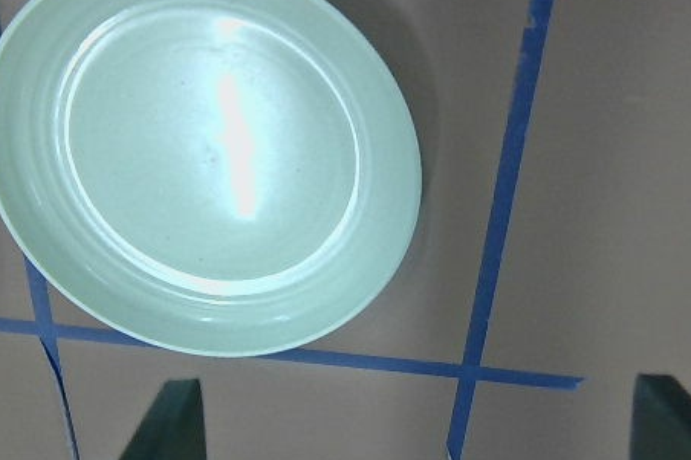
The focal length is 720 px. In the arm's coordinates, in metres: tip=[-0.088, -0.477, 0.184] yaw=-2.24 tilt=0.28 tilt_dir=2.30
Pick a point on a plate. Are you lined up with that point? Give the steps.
Plate: pixel (202, 161)
Going straight down, the gripper lands at: (418, 135)
Error right in the picture: about -0.101 m
Error up in the picture: about -0.021 m
Picture right, in the arm's axes = (cos(yaw), sin(yaw)) = (cos(-2.24), sin(-2.24)) = (-0.620, -0.784)
Picture up, in the arm's axes = (-sin(yaw), cos(yaw)) = (0.784, -0.620)
Move = error right * picture right + error up * picture up = -0.101 * (-0.620, -0.784) + (-0.021) * (0.784, -0.620) = (0.046, 0.092) m
New position = tip + move = (-0.088, -0.477) + (0.046, 0.092) = (-0.042, -0.385) m
Length of the move = sqrt(0.046^2 + 0.092^2) = 0.103 m
Lined up (within 0.02 m)? 0.103 >= 0.02, so no
